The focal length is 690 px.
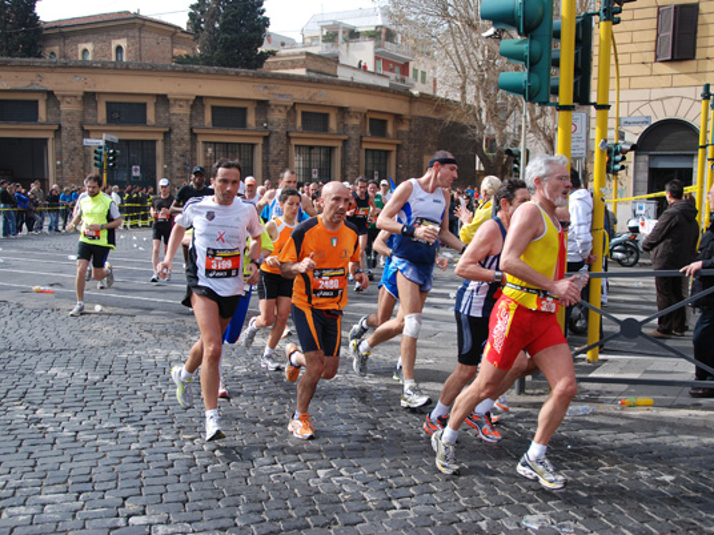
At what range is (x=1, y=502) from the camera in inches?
152

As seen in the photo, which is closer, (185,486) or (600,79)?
(185,486)

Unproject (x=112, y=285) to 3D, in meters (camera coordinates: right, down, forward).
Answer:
(-4.44, 0.33, 12.60)

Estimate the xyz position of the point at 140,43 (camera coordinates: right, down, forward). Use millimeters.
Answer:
(-16313, -16924, 52200)

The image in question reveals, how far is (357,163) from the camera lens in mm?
43506

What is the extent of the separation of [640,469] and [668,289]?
4.53 meters

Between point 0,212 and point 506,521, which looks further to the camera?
point 0,212

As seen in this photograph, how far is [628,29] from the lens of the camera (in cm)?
2260

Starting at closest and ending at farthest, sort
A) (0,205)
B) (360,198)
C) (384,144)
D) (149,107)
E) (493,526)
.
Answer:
(493,526)
(360,198)
(0,205)
(149,107)
(384,144)

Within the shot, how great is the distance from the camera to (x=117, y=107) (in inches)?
1498

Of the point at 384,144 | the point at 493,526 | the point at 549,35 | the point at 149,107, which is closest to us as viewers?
the point at 493,526

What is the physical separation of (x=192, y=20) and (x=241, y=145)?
42.3 ft

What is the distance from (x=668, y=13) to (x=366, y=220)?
1430 cm

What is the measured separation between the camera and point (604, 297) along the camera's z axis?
9636mm

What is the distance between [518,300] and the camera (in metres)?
4.17

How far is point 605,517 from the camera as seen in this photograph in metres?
3.81

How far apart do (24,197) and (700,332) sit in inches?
932

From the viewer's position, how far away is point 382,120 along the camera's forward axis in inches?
1789

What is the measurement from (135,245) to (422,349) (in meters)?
15.9

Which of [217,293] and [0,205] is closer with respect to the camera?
[217,293]

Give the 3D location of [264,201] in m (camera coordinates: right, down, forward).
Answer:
(-1.32, -0.94, 9.83)

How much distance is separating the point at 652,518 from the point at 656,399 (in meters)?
2.44

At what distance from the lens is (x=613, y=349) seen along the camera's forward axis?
7.15 m
